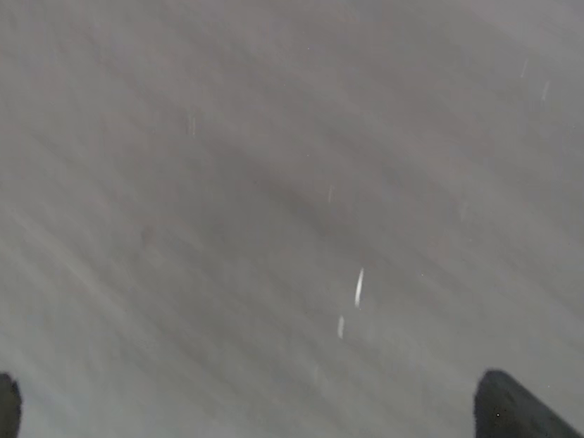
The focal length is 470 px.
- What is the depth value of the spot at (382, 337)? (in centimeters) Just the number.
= 21.9
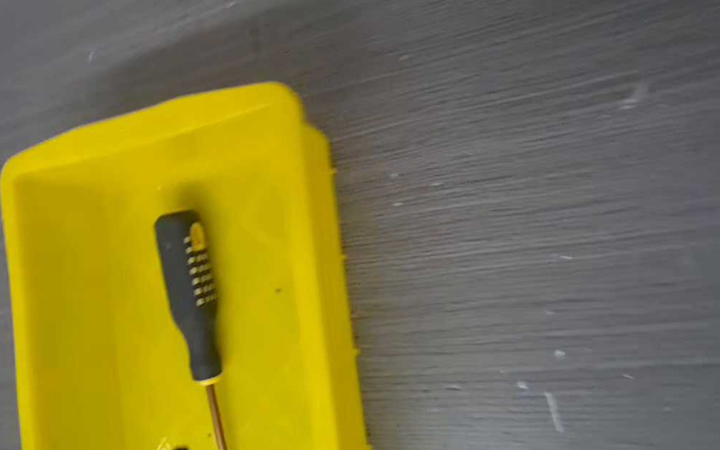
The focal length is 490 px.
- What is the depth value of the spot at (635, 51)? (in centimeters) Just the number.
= 23.6
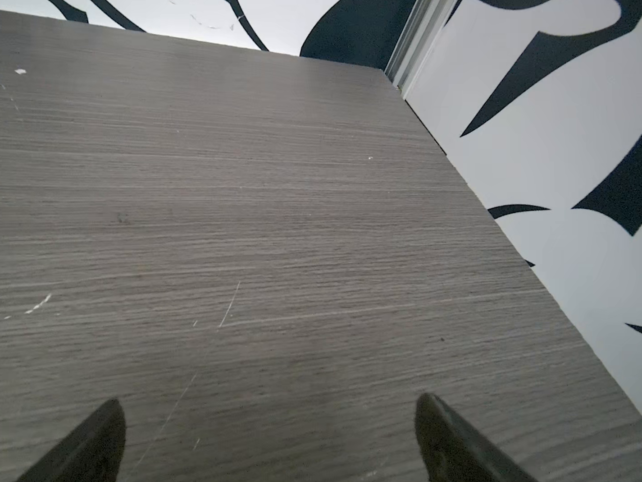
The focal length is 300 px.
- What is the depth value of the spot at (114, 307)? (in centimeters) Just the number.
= 14.1
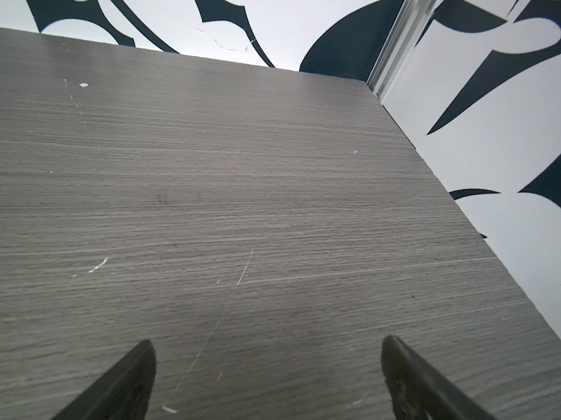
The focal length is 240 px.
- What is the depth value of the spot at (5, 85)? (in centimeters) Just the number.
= 22.9
